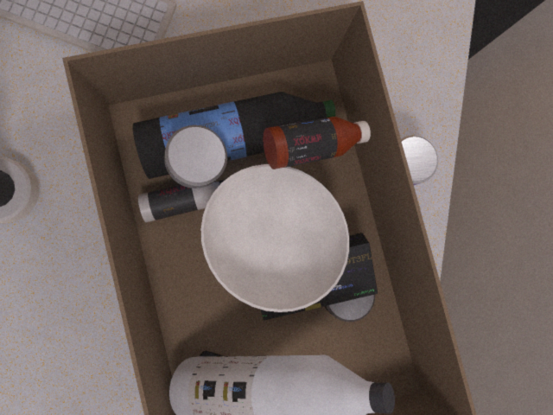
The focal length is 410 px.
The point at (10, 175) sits 61.8 centimetres from the camera.
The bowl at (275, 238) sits 58.8 centimetres from the camera.
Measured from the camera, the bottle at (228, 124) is 60.2 centimetres away.
